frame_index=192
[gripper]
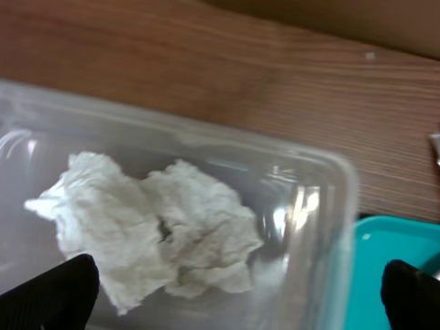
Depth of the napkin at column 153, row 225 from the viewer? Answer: 23.1 centimeters
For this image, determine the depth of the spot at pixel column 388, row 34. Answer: 24.8 centimeters
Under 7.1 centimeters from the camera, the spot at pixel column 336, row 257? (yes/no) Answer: no
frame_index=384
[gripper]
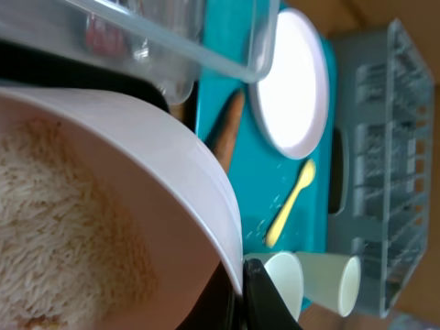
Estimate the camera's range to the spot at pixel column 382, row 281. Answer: 45.9 centimeters
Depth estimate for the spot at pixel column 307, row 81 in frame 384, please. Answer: 41.0 centimeters
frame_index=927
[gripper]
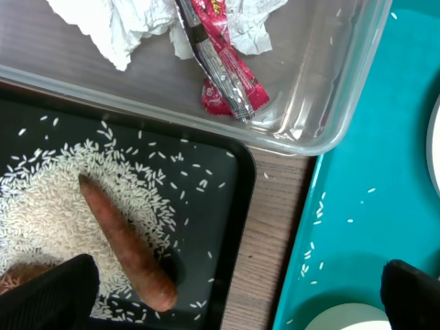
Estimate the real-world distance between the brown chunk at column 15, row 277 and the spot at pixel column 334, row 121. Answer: 26.7 centimeters
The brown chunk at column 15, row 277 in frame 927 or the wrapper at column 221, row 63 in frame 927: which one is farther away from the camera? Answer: the brown chunk
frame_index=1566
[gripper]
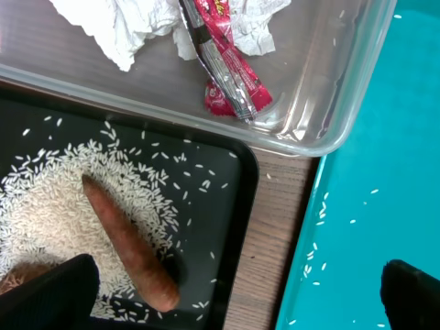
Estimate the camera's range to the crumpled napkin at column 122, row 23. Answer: 20.4 centimeters
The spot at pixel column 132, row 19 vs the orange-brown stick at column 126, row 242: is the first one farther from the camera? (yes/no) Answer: no
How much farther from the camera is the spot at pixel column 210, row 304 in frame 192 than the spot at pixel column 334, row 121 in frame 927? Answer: 11.4 centimeters
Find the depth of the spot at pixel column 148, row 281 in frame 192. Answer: 22.4 centimeters
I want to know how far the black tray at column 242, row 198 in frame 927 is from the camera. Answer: 25.2 centimeters
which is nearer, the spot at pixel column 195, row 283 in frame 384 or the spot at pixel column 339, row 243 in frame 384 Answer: the spot at pixel column 195, row 283 in frame 384
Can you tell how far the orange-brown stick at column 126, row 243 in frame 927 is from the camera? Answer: 23.5 centimeters
